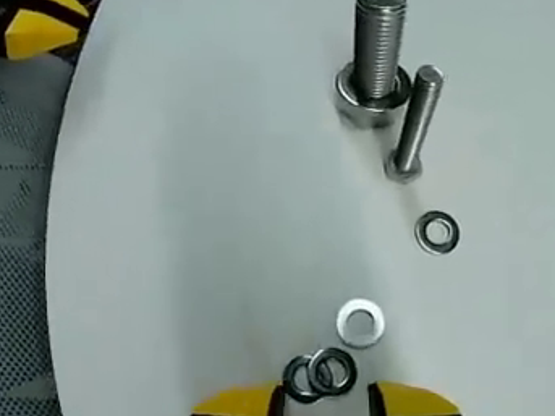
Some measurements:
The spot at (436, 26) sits 7.4 inches from the camera.
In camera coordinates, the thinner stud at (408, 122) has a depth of 4.6 inches.
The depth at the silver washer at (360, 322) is 4.9 inches.
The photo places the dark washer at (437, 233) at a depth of 5.3 inches.
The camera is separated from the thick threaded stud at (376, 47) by 4.7 inches.
